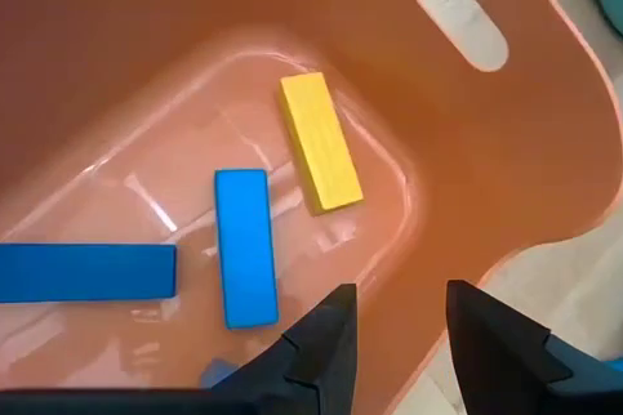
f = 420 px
Whats the length of the yellow bar located at (x=320, y=139)
Roughly is fine. Don't use digits.

Seven centimetres.

Hey, how wide's the yellow bar located at (x=320, y=139)? Roughly is fine. Don't use digits.

Three centimetres.

How far away from the viewer does the yellow bar located at (x=320, y=139) sit? Roughly is fine. Don't use digits.

Twenty-two centimetres.

